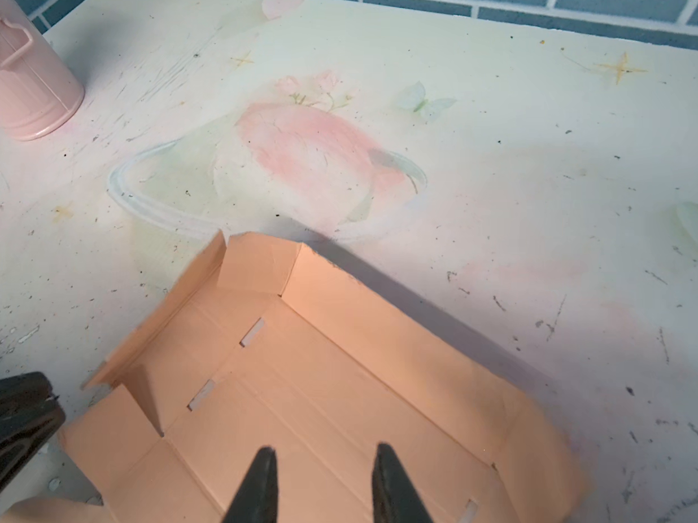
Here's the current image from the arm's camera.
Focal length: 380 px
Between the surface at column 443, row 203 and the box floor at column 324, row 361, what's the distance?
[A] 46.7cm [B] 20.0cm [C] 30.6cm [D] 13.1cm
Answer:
[D] 13.1cm
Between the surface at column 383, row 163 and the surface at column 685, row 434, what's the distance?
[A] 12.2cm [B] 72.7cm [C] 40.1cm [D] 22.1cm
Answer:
[D] 22.1cm
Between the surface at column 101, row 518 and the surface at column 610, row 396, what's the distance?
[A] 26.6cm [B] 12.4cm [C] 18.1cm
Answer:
[A] 26.6cm
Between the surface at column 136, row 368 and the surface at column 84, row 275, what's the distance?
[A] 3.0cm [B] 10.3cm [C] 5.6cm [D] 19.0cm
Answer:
[B] 10.3cm
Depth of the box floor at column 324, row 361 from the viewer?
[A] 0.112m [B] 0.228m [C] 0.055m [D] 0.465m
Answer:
[B] 0.228m
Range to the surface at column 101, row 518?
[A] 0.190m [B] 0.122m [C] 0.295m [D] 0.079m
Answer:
[A] 0.190m
